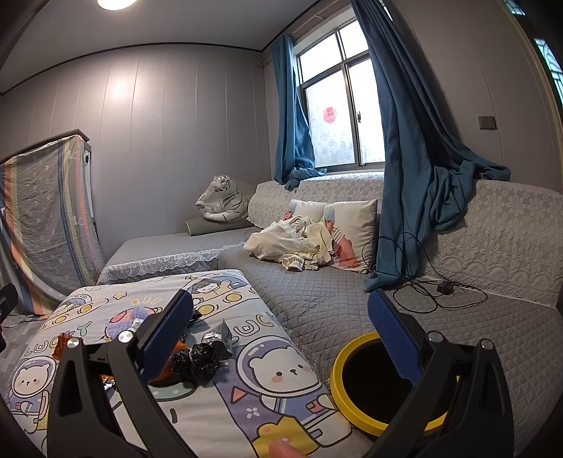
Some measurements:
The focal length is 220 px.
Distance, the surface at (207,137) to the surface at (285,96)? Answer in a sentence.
They're about 1.05 m apart.

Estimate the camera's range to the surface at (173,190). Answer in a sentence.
I'd say 2.22 m.

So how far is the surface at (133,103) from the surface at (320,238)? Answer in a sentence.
That's roughly 2.53 m.

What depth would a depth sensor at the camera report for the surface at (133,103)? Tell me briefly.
Depth: 1.76 m.

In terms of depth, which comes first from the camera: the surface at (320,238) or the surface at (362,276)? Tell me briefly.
Going with the surface at (362,276).

